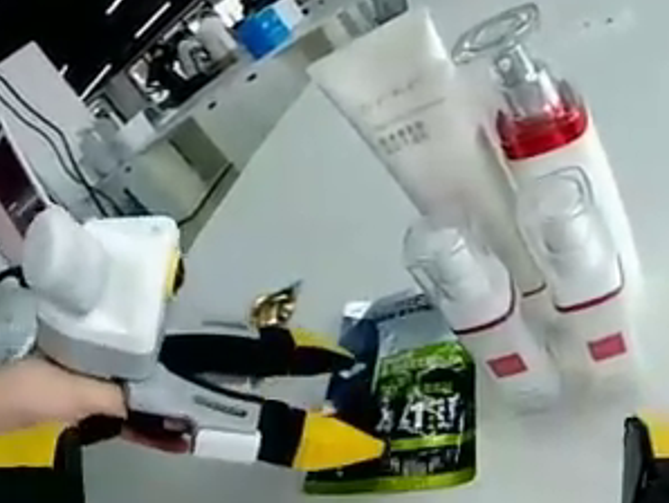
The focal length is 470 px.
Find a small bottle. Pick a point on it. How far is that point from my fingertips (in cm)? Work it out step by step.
Where the fingertips would meet: pixel (389, 411), depth: about 12.8 cm
Small bottle: pixel (468, 281), depth: about 16.9 cm
Forward = object depth - fingertip depth = 16.9 - 12.8 = 4.1 cm
Right of the fingertips: about 3.2 cm
Down from the fingertips: about -3.2 cm
Total distance = sqrt(forward^2 + right^2 + down^2) = sqrt(4.1^2 + 3.2^2 + (-3.2)^2) = 6.1 cm
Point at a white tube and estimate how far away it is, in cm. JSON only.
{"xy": [391, 84], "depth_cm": 19.0}
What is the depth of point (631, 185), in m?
0.28
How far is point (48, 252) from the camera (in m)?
0.17
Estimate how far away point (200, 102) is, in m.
3.04
